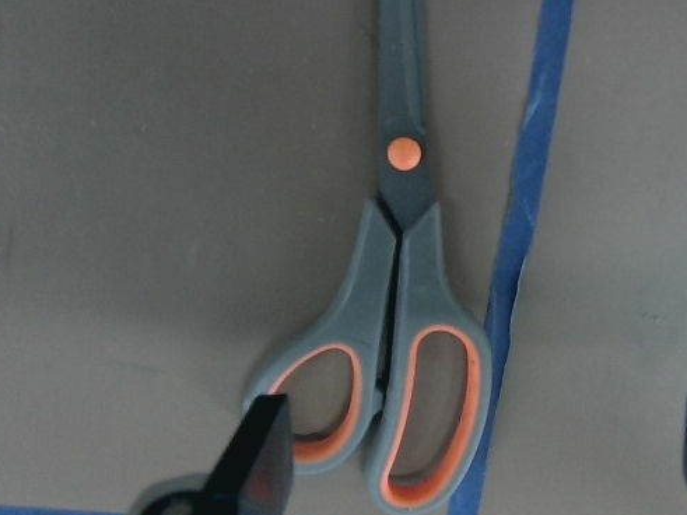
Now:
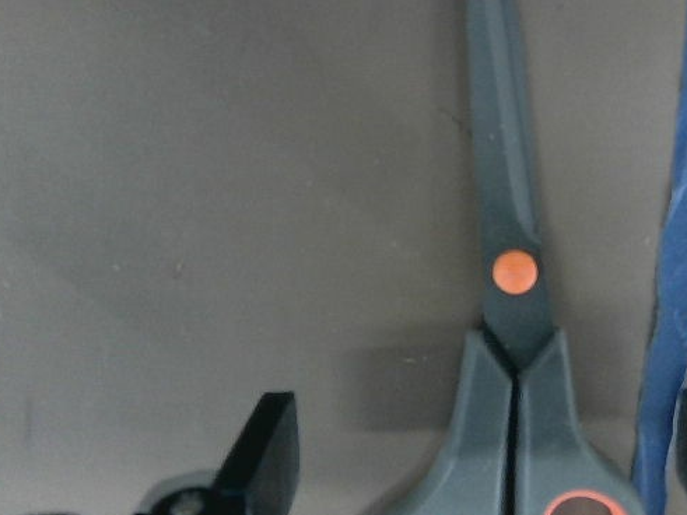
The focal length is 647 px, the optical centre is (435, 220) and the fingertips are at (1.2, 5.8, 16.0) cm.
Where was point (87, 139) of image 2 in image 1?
[77, 18]
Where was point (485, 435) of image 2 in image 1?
[374, 277]
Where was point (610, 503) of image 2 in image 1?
[464, 337]
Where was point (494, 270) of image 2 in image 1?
[388, 151]
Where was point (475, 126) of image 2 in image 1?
[382, 40]
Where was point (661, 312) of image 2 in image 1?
[513, 199]
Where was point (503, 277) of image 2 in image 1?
[394, 157]
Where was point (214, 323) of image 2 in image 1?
[168, 176]
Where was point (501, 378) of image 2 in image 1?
[389, 235]
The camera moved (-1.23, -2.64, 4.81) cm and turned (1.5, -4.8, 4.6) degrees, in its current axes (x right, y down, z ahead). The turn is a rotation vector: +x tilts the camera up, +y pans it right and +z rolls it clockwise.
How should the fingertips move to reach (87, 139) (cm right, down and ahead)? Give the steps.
In image 1: (77, 18)
Lens distortion: small
Corrected for the turn = (77, 18) rotated by (-1.5, 4.8, -4.6) degrees = (134, 70)
Parallax in y = 70 − 139 = -69 px
Pixels from centre = 70 − 220 = -150 px
Depth = (focal length × move down − pixels from centre × move ahead) ÷ parallax = (647 × (-2.64) − (-150) × 4.81) ÷ (-69) = (-1708.08 − (-721.5)) ÷ (-69) = -986.58 ÷ (-69) = 14.3 cm
Right of the camera = (x − centre x) × depth ÷ focal length = (87 − 435) × 14.3 ÷ 647 = -7.7 cm
Down from the camera = (y − centre y) × depth ÷ focal length = (139 − 220) × 14.3 ÷ 647 = -1.8 cm
Offset = (right, down, depth) − fingertips = (-7.7, -1.8, 14.3) − (1.2, 5.8, 16.0) = (-8.9, -7.6, -1.7) cm
Between the fingers? no
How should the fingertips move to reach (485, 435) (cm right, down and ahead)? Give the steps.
In image 1: (374, 277)
Lens distortion: small
Corrected for the turn = (374, 277) rotated by (-1.5, 4.8, -4.6) degrees = (434, 296)
Parallax in y = 296 − 435 = -139 px
Pixels from centre = 296 − 220 = 76 px
Depth = (focal length × move down − pixels from centre × move ahead) ÷ parallax = (647 × (-2.64) − 76 × 4.81) ÷ (-139) = (-1708.08 − 365.56) ÷ (-139) = -2073.64 ÷ (-139) = 14.9 cm
Right of the camera = (x − centre x) × depth ÷ focal length = (485 − 435) × 14.9 ÷ 647 = 1.2 cm
Down from the camera = (y − centre y) × depth ÷ focal length = (435 − 220) × 14.9 ÷ 647 = 5.0 cm
Offset = (right, down, depth) − fingertips = (1.2, 5.0, 14.9) − (1.2, 5.8, 16.0) = (0.0, -0.8, -1.1) cm
Between the fingers? yes
